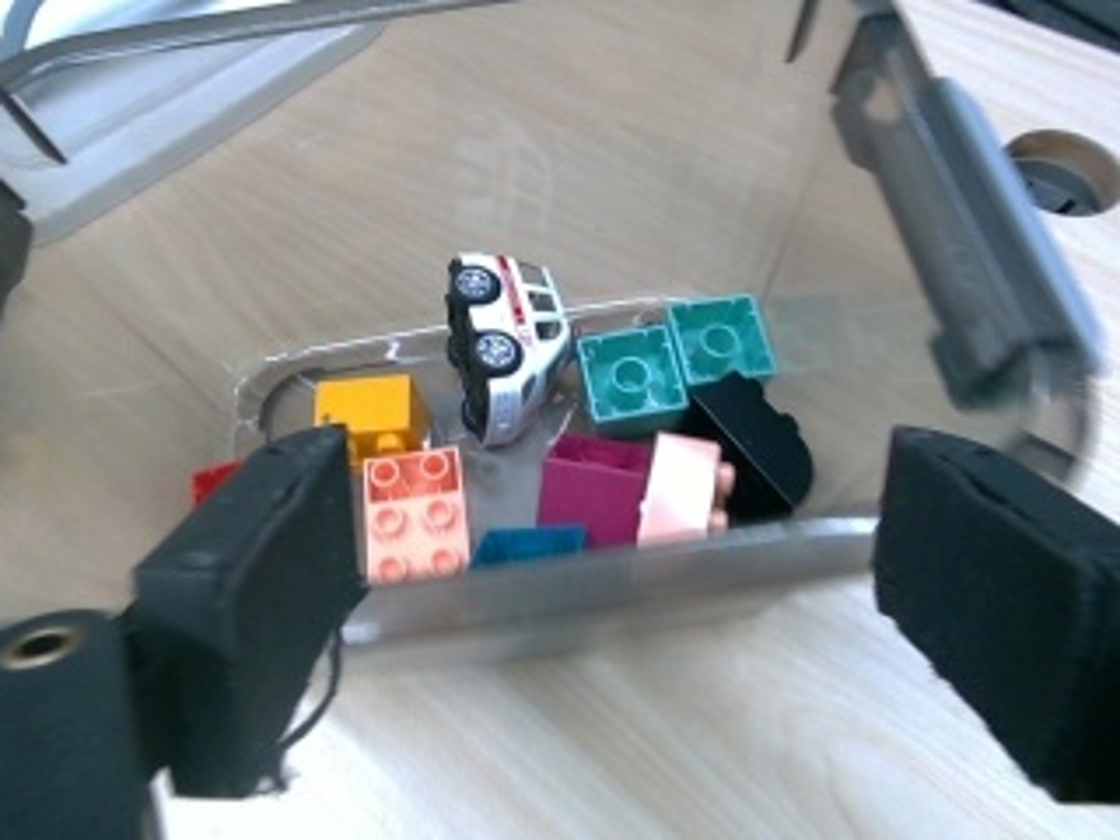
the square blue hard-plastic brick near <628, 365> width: 0.032 meters
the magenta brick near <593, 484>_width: 0.030 meters
